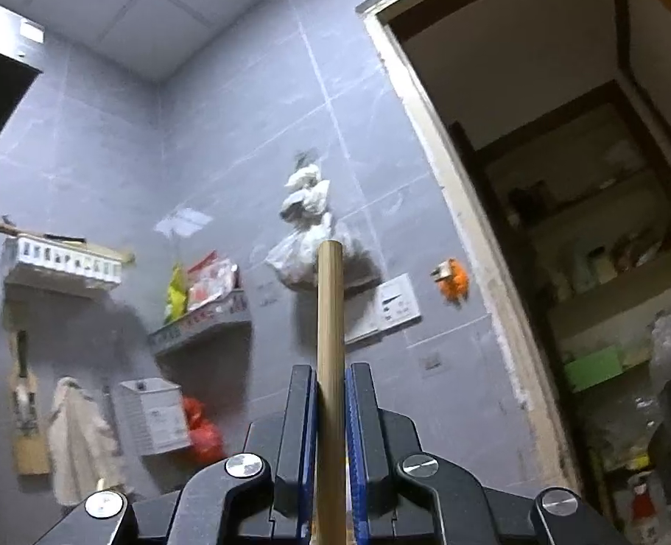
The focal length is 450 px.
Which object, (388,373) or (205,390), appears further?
(205,390)

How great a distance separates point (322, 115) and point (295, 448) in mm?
1024

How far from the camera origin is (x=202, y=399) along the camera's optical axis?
107.5 cm

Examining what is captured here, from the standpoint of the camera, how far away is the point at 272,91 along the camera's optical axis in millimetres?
1138

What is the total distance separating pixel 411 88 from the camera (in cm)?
92.3

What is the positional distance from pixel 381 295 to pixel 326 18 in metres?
0.770

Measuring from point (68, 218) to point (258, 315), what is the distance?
0.529 meters

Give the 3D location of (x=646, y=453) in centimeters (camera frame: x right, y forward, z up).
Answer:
(128.9, 144.0, -75.5)

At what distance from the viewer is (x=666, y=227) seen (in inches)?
64.01

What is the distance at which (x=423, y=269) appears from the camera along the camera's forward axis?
2.746 ft

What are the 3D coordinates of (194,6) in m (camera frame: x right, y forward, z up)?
(-0.450, 1.221, 0.853)

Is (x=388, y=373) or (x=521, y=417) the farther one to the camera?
(x=388, y=373)

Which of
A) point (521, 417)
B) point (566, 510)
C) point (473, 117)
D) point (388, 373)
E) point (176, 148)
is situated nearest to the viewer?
point (566, 510)

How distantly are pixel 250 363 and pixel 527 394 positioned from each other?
1.990 ft

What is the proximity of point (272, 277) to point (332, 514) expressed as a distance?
92.8cm

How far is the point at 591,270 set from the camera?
5.925ft

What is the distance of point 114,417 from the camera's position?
0.867 meters

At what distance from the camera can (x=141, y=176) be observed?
1.245m

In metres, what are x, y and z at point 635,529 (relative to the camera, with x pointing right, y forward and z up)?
(1.109, 1.196, -0.952)

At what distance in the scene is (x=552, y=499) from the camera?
2.65 inches

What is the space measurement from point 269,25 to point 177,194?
582mm

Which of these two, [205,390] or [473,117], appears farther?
[473,117]

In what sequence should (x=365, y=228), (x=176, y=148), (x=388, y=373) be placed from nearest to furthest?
(x=388, y=373), (x=365, y=228), (x=176, y=148)
